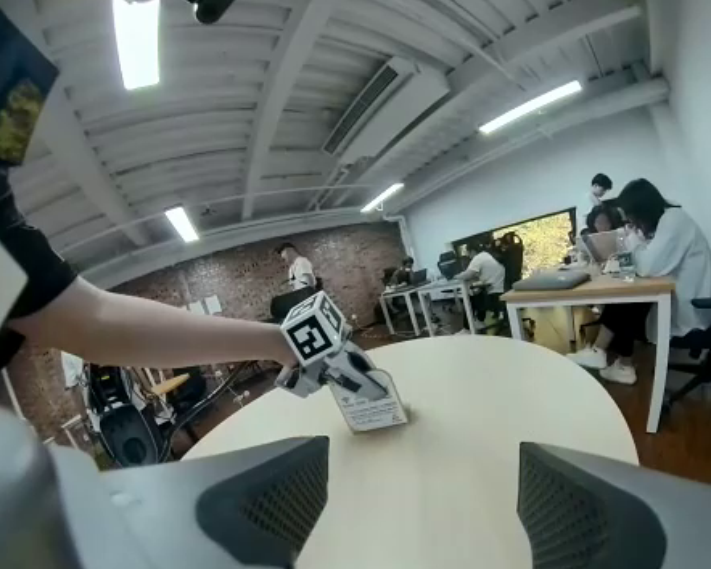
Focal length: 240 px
Query: Is there a small white printed panel in this image?
Result: Yes.
Query: Can you tell how far the tabletop at pixel [451, 417] is from the camera? If something is missing from the image, reply NOT_FOUND.
Result: Roughly 0.35m.
